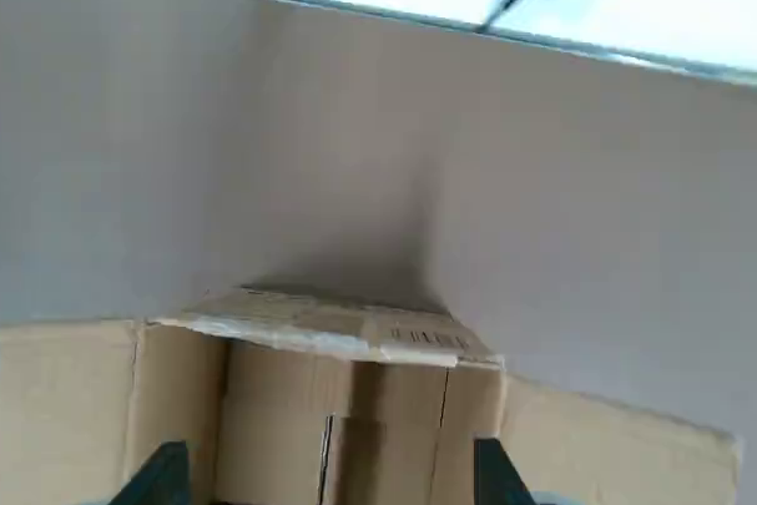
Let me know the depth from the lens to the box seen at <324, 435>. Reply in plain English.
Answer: Roughly 49.9 centimeters from the viewpoint.
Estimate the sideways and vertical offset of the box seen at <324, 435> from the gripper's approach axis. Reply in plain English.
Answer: Go 3.1 centimeters to the left and 15.2 centimeters down.
